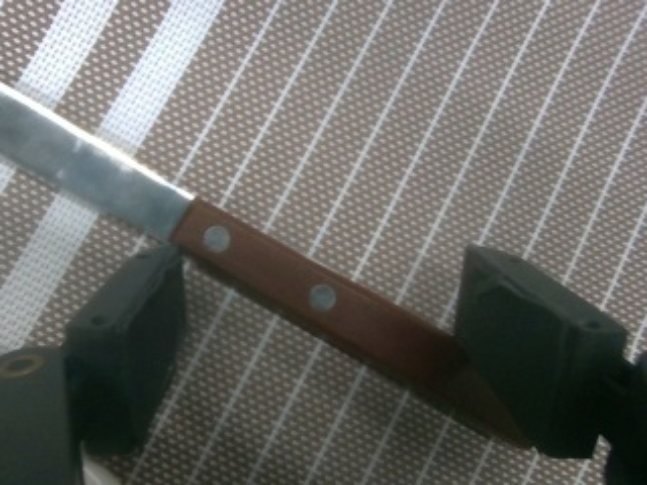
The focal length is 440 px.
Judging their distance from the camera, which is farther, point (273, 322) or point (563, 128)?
point (563, 128)

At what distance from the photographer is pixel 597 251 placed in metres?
0.137

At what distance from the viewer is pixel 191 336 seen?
11.0cm

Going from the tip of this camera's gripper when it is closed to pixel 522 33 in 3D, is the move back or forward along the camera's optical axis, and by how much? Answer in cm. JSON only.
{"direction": "forward", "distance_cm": 2.5}

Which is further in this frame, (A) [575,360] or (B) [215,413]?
(B) [215,413]

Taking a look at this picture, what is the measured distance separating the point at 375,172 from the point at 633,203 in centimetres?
8.0

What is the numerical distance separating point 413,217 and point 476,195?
2.0cm

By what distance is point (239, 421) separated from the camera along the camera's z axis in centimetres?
11.0

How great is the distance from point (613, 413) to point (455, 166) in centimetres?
7.7

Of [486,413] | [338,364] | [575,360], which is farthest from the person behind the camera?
[338,364]

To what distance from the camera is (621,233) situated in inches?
5.48

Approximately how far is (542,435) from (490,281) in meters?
0.027

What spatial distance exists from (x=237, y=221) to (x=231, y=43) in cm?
5.2

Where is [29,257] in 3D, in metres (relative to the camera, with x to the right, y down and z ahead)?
(-0.075, 0.004, 0.105)

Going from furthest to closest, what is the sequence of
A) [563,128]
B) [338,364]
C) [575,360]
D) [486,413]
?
1. [563,128]
2. [338,364]
3. [486,413]
4. [575,360]

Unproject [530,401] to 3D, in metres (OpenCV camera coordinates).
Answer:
(0.034, 0.026, 0.076)

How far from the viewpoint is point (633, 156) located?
0.142 metres

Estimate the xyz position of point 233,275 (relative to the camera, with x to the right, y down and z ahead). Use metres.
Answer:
(-0.022, 0.008, 0.104)

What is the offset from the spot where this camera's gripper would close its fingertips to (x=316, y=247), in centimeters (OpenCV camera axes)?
(0.0, -0.5, 0.7)

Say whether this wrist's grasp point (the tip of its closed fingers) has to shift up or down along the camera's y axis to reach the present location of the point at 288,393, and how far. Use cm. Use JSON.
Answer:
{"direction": "down", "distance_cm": 3.2}

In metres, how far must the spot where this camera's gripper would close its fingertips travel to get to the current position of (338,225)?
0.016

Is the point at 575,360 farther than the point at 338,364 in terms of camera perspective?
No

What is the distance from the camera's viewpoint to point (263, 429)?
0.366ft

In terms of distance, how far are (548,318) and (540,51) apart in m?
0.100

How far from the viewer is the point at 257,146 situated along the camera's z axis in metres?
0.119

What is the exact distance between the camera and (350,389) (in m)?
0.117

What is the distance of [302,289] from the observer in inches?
4.16
